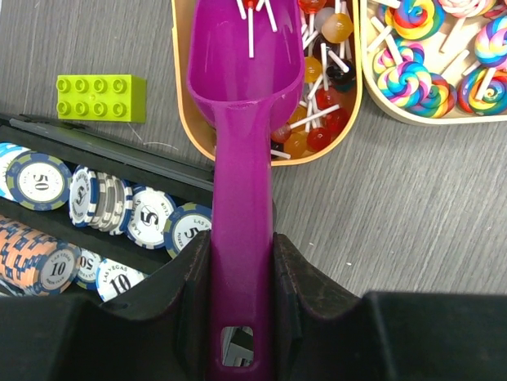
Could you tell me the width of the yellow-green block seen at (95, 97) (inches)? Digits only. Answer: 1.2
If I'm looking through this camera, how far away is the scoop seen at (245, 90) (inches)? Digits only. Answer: 6.5
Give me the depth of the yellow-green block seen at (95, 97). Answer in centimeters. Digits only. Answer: 24.9
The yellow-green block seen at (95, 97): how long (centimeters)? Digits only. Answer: 6.6
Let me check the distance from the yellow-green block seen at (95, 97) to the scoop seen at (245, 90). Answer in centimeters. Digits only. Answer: 13.7
